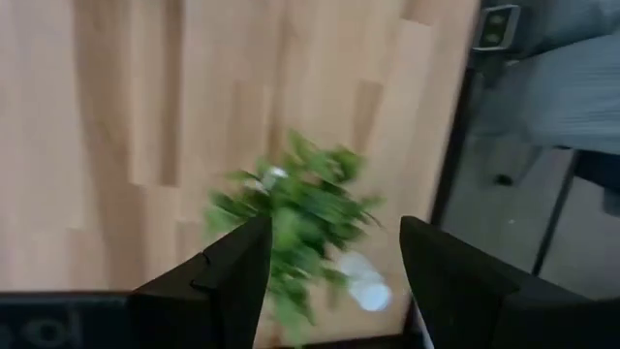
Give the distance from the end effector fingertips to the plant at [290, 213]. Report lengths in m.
0.116 m
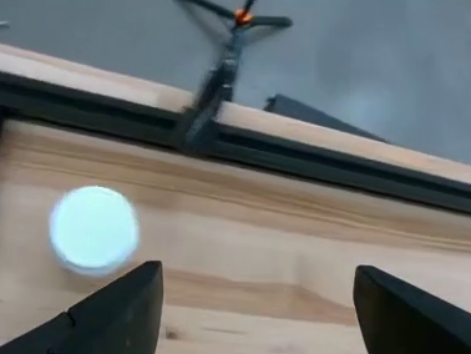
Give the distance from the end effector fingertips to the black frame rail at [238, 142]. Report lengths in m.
0.169 m
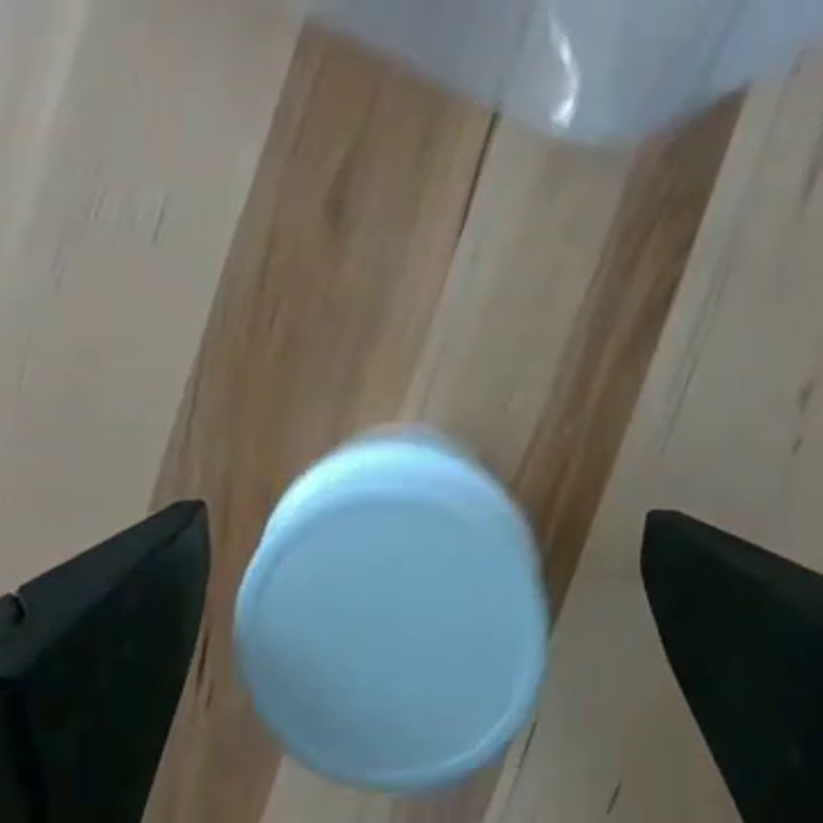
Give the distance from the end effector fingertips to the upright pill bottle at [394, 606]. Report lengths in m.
0.025 m
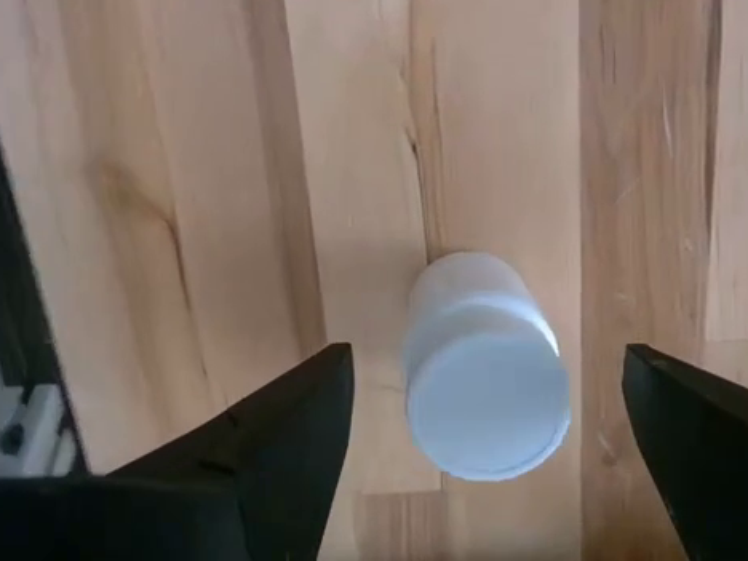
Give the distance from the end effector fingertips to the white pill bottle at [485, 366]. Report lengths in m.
0.003 m
